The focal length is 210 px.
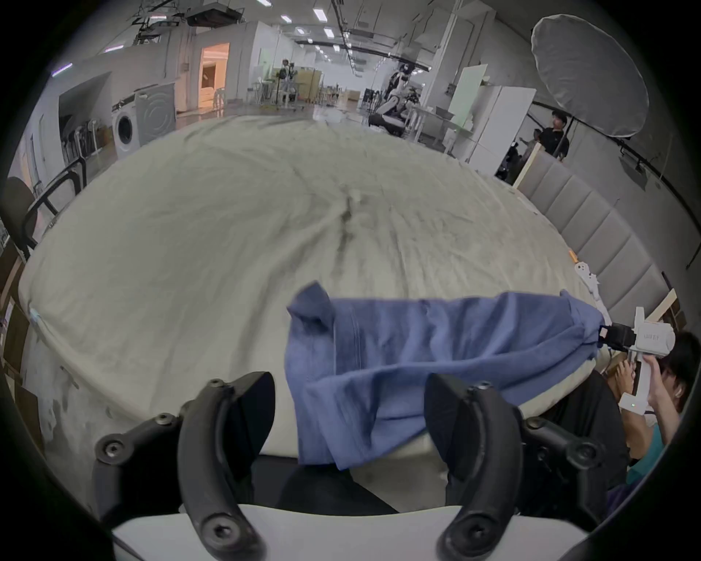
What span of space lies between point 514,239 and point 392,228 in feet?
1.268

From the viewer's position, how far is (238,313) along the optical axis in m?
0.160

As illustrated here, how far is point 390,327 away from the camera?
0.180 meters

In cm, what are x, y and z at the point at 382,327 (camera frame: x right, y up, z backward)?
(2.7, -4.1, -17.8)

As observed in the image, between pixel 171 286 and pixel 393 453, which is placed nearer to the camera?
pixel 393 453

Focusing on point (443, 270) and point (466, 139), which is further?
point (466, 139)

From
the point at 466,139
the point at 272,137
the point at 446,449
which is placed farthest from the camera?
the point at 466,139

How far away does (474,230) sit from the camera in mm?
366

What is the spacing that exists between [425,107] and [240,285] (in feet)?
14.945

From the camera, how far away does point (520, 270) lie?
1.078 ft

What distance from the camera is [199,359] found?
0.419ft

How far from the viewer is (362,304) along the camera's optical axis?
7.38 inches

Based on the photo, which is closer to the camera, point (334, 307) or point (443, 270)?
point (334, 307)

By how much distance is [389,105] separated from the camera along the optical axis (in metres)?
2.881

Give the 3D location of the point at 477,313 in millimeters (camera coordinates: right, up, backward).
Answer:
(143, -36, -206)

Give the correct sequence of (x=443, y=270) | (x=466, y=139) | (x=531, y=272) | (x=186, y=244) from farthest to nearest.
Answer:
1. (x=466, y=139)
2. (x=531, y=272)
3. (x=443, y=270)
4. (x=186, y=244)

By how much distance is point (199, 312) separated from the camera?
0.150 metres

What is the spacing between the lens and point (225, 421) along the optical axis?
53 mm

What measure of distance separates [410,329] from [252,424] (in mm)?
151

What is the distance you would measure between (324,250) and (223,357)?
0.150 meters

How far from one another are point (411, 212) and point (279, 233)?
8.74 inches

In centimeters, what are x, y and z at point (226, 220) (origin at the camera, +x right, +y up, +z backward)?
(-15.7, 7.7, -22.7)

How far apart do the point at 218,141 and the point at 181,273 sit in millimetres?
499
